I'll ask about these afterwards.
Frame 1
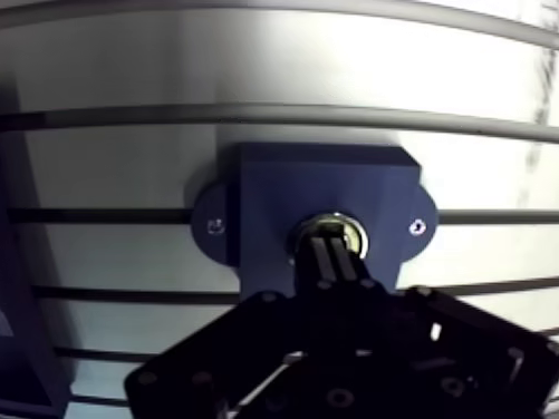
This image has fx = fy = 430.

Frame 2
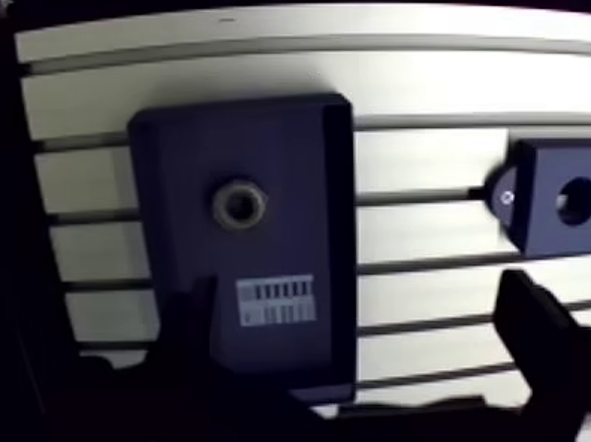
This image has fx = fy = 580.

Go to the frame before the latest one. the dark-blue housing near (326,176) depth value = 17.0 cm
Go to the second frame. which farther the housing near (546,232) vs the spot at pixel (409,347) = the spot at pixel (409,347)
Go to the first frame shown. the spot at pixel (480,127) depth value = 19.6 cm
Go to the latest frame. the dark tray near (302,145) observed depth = 34.4 cm
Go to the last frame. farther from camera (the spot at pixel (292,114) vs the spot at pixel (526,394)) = the spot at pixel (526,394)
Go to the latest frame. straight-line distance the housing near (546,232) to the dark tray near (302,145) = 17.3 cm
